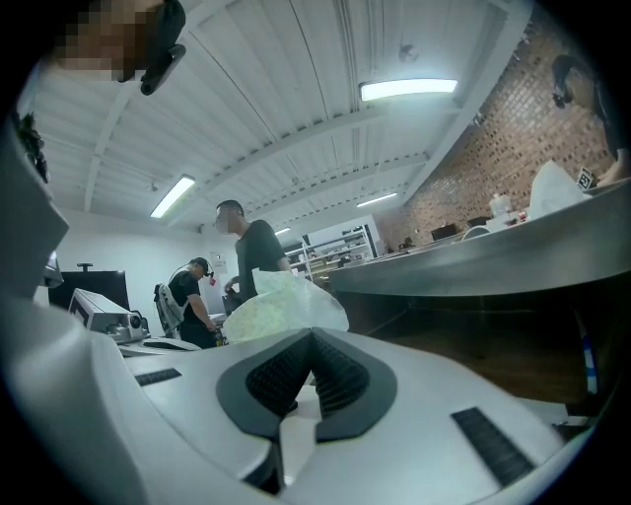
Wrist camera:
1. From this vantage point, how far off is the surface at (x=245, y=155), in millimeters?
1693 mm from the camera.
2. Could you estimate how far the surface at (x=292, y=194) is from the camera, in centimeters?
Somewhere near 297.8 cm.
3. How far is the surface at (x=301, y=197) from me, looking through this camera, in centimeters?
The camera is 294.8 cm from the surface at (x=301, y=197).
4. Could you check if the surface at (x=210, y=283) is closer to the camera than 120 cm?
No
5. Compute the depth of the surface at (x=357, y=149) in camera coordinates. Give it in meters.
Maybe 2.096 m.
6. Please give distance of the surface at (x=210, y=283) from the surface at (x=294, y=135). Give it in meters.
approx 2.870 m
